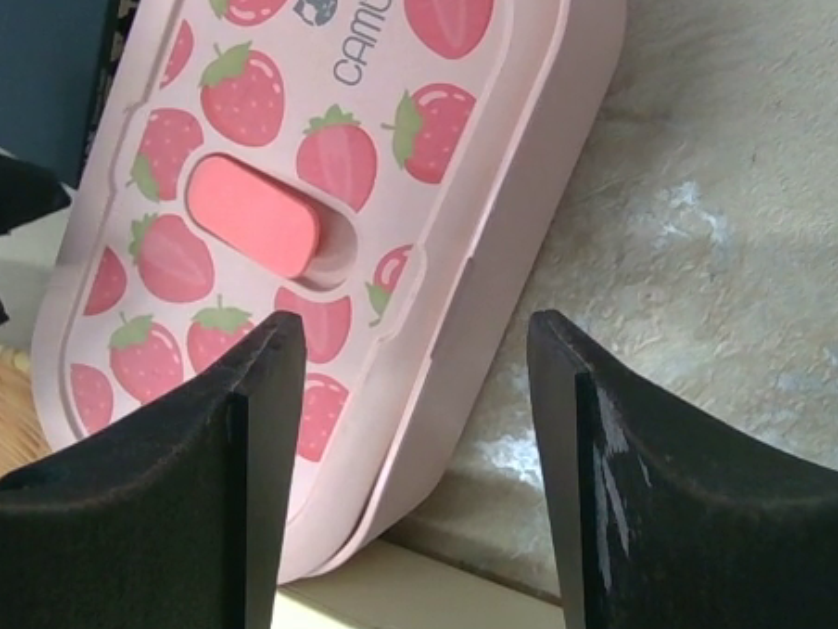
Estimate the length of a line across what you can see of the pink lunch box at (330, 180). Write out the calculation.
True span ≈ 11.3 cm
Edges: (111, 89), (530, 264)
Span in the image = √((530 - 111)² + (264 - 89)²) = 454 px
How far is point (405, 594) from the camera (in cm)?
20.4
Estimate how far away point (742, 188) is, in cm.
18.1
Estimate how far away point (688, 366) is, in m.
0.190
